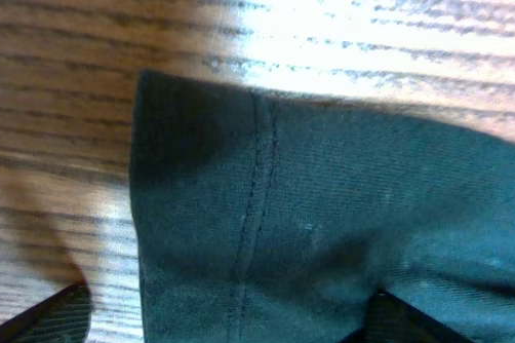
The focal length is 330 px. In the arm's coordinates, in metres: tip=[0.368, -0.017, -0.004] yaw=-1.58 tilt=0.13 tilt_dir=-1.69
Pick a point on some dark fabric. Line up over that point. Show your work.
Dark fabric: at (308, 204)
Where the gripper would land: (227, 301)
Offset right in the image ≈ 0.020 m
Offset up in the image ≈ 0.032 m
Image right, in the arm's axes = (cos(yaw), sin(yaw)) = (cos(-1.58), sin(-1.58)) = (-0.009, -1.000)
Image up, in the arm's axes = (-sin(yaw), cos(yaw)) = (1.000, -0.009)
Move = offset right * image right + offset up * image up = 0.020 * (-0.009, -1.000) + 0.032 * (1.000, -0.009) = (0.032, -0.020) m
Goal = tip + move = (0.368, -0.017) + (0.032, -0.020) = (0.400, -0.037) m
Length of the move = sqrt(0.032^2 + (-0.020)^2) = 0.038 m
Lined up already (within 0.02 m)? 0.038 >= 0.02, so no
